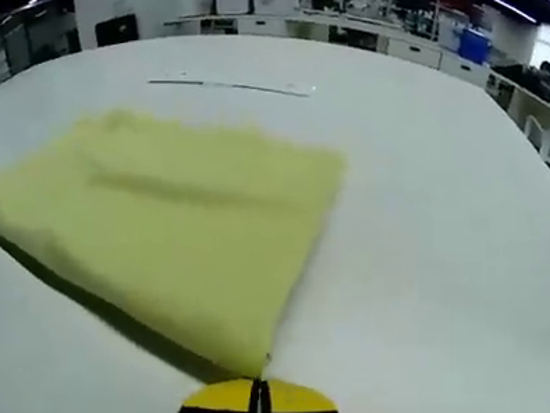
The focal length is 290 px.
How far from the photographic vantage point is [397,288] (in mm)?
162

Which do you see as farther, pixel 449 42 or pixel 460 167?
pixel 449 42

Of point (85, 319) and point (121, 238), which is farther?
point (121, 238)

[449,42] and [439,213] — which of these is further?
[449,42]

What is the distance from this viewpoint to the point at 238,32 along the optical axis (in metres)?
2.046

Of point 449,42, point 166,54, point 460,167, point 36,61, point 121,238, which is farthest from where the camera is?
point 36,61

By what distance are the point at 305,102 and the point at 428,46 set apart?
1995 millimetres

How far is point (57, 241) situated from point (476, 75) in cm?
244.8

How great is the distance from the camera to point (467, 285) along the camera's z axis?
0.540 feet

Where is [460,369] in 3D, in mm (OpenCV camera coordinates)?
(105, 85, 120)

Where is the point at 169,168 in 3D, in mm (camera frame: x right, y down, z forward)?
(-88, -33, 235)

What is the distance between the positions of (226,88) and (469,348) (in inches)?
17.22

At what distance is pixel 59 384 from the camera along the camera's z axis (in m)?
0.099

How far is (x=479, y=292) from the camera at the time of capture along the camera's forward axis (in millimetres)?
160

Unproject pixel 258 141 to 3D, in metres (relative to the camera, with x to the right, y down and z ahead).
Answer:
(-0.015, -0.063, 0.279)

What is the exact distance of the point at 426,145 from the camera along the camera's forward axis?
0.319 meters

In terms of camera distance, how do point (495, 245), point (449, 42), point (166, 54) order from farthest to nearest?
point (449, 42) → point (166, 54) → point (495, 245)

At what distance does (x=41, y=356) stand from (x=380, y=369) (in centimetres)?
18.5

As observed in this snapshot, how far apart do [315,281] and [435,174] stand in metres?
0.192

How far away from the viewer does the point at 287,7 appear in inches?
76.95

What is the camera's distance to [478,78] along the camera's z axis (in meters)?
1.653

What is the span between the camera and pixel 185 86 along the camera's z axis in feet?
1.428

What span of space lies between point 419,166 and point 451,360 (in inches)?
7.98
